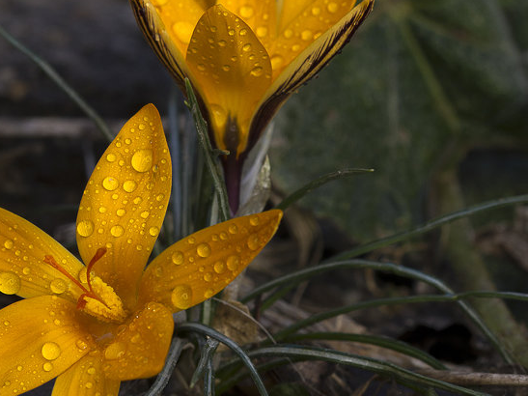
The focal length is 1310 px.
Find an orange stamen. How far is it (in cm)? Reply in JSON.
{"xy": [77, 281], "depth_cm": 19.1}
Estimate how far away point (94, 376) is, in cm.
18.4
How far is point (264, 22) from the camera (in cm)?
20.1
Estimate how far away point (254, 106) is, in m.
0.198
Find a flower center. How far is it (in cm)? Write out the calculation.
Pixel: (94, 291)
Endpoints: (49, 255), (121, 321)
Apparent size = sqrt((121 - 49)**2 + (321 - 255)**2) = 98 px
True size ~ 1.4 cm
Distance from the camera = focal length * true size / apparent size = 1310 * 1.4 / 98 = 18.7 cm
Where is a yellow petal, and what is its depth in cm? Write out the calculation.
Pixel: (126, 204)
Endpoints: (109, 285), (148, 105)
Apparent size = sqrt((148 - 109)**2 + (285 - 105)**2) = 184 px
True size ~ 2.7 cm
Distance from the camera = focal length * true size / apparent size = 1310 * 2.7 / 184 = 19.2 cm
